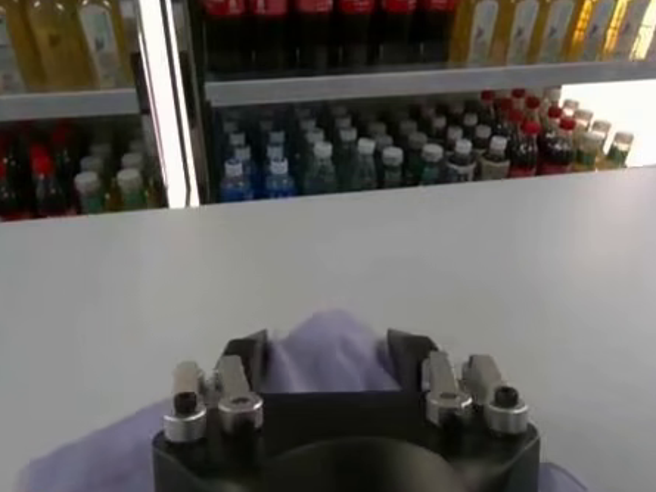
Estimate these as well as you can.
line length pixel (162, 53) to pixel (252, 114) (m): 0.261
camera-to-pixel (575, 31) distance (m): 0.830
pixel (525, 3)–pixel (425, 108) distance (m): 0.233
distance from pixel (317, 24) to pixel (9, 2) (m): 0.438
